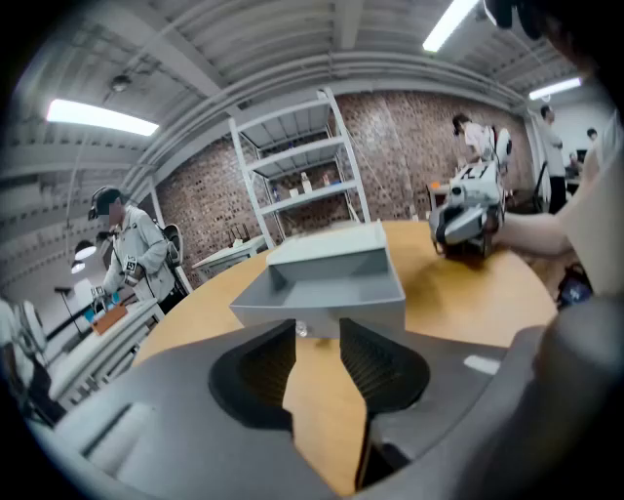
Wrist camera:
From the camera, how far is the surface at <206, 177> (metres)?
1.816 metres.
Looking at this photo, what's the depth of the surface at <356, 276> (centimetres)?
26.4 centimetres.
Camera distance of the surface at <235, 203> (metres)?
1.911 metres.
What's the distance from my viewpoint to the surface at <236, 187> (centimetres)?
184.1 centimetres.
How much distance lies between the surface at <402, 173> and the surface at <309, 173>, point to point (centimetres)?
118.3 centimetres.
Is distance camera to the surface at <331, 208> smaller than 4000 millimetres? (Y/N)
Y.
